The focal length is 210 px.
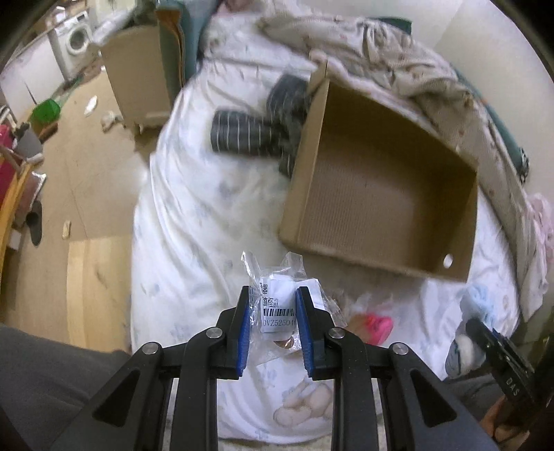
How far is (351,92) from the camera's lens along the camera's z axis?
0.188 meters

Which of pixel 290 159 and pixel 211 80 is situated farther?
pixel 211 80

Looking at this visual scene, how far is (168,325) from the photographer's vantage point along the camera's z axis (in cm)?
21.0

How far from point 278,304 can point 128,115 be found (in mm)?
1052

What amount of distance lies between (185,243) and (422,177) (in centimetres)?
40.2

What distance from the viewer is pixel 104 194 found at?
728mm

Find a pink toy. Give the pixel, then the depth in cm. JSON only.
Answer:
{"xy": [376, 324], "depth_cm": 22.8}

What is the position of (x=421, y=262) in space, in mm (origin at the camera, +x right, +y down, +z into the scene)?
(259, 45, 309)

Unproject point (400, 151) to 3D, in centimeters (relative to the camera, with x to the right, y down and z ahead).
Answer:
(19.9, -13.4, 27.6)

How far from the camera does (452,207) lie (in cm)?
27.1

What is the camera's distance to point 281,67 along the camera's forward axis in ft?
1.466

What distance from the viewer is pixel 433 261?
301mm

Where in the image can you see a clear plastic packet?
(277, 302)

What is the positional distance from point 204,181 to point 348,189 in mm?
205

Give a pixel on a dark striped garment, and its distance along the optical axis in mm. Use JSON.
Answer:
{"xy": [256, 132], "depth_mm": 302}

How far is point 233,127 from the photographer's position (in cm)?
30.0

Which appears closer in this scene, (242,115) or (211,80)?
(242,115)

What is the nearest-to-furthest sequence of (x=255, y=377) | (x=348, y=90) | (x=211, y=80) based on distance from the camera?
(x=348, y=90) < (x=255, y=377) < (x=211, y=80)

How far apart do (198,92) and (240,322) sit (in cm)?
45.8

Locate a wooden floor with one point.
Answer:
(87, 194)

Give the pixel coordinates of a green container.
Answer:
(47, 109)

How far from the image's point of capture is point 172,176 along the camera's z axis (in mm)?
276
